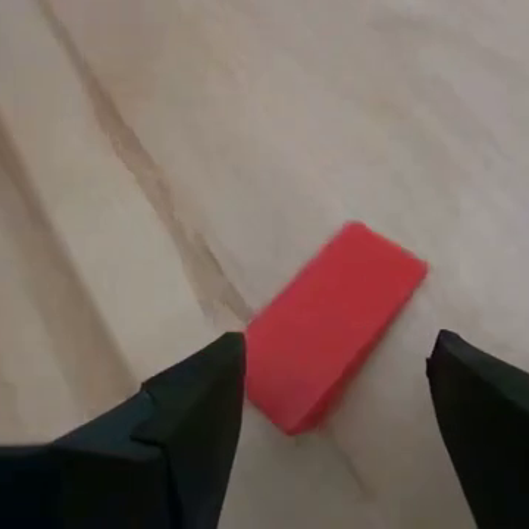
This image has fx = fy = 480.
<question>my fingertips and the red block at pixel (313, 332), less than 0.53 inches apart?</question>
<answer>No</answer>
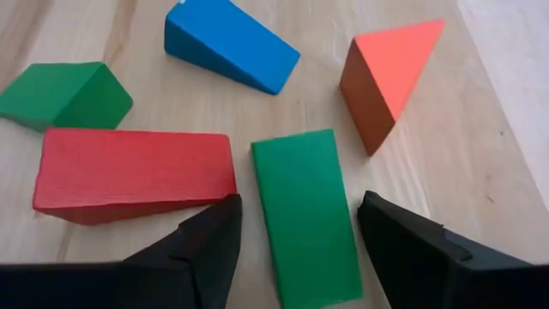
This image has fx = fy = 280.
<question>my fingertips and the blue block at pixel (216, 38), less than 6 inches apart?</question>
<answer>Yes</answer>
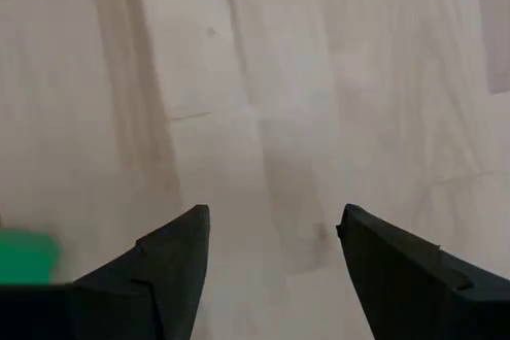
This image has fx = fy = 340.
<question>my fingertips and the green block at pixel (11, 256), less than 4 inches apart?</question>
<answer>No</answer>
